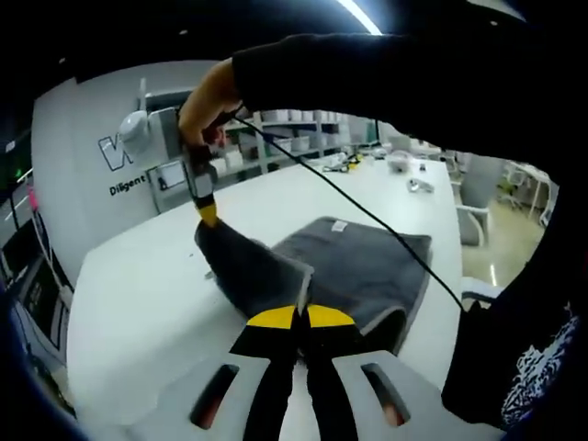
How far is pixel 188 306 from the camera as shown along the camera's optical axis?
29.6 cm

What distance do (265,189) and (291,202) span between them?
0.278 metres

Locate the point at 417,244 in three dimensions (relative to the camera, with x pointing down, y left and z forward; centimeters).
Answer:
(5.5, -26.6, 37.0)

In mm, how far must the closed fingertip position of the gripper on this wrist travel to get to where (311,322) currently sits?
37

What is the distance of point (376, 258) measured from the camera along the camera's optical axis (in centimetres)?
36.6

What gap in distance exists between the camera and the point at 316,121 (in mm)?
3430

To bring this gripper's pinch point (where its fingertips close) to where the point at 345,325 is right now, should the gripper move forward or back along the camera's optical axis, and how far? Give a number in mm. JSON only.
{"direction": "back", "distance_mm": 41}

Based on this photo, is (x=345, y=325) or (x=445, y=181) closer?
(x=345, y=325)

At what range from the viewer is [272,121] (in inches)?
105.45

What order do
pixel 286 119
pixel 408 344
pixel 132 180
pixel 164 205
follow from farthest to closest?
pixel 286 119, pixel 164 205, pixel 132 180, pixel 408 344

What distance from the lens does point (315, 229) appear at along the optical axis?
0.514 m

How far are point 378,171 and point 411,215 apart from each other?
2.204 ft

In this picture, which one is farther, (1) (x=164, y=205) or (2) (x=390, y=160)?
(1) (x=164, y=205)

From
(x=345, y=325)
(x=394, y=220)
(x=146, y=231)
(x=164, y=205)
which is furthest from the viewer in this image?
(x=164, y=205)

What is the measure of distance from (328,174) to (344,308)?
97.8 centimetres

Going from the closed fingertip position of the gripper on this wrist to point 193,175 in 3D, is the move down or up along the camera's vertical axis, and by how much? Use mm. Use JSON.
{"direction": "up", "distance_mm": 102}

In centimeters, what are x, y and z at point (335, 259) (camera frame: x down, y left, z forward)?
(8.1, -7.9, 38.6)

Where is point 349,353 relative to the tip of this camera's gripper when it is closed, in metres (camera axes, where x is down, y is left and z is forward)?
(0.002, -0.023, -0.063)

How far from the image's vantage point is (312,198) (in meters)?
0.757

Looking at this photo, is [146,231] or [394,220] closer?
[394,220]

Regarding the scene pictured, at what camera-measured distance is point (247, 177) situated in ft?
10.389

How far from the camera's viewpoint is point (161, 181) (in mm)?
1891

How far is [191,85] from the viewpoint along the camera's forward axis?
204.7 cm

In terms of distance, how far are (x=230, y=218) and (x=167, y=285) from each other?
1.190ft

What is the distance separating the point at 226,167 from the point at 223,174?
0.236 meters

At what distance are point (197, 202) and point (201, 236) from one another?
57 millimetres

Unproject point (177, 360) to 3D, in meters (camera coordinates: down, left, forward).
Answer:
(0.206, 0.175, 0.188)
